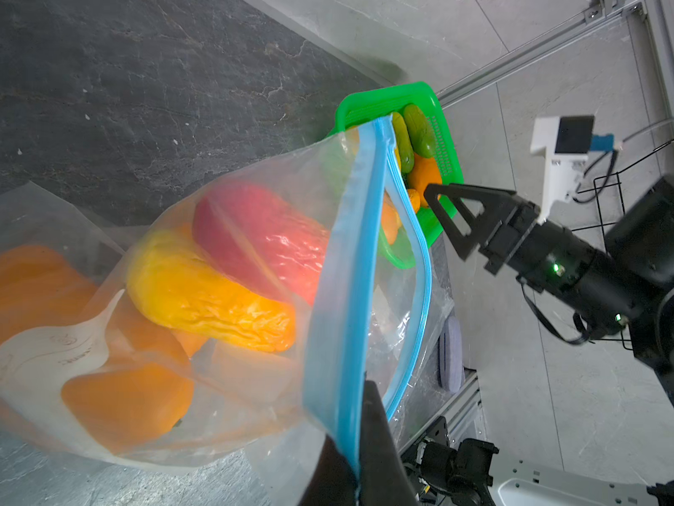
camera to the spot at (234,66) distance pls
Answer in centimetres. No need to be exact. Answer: I'd estimate 39 cm.
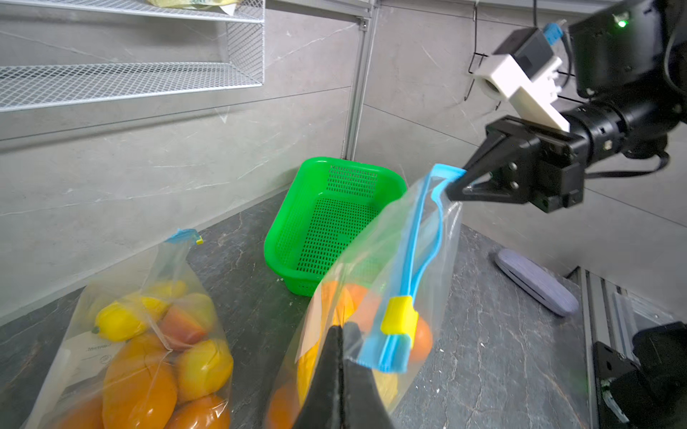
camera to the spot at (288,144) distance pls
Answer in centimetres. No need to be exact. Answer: I'd estimate 67 cm.
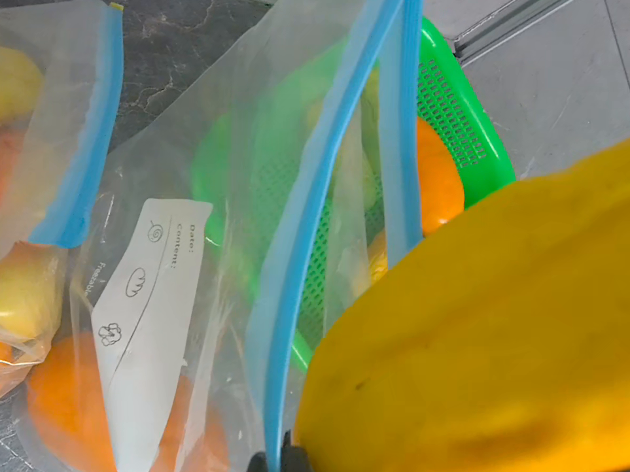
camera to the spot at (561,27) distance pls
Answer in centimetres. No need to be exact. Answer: I'd estimate 67 cm.
